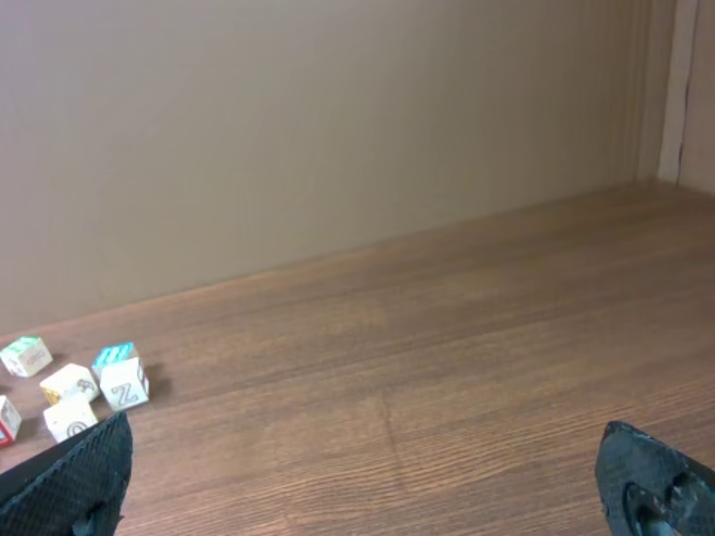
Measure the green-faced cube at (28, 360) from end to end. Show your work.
Actual span: about 3.8 cm
Opposite edges: (16, 342), (36, 373)
Span in the image = sqrt((36 - 16)^2 + (373 - 342)^2) = 37 px
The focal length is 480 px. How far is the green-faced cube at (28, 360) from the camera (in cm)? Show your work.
Depth = focal length * actual span / span in the image = 480 * 3.8 / 37 = 49.3 cm
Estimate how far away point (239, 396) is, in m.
0.407
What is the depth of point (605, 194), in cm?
66.9
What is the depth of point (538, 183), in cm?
67.7
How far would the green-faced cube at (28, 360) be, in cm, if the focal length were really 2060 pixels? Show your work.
Depth = focal length * actual span / span in the image = 2060 * 3.8 / 37 = 211.6 cm
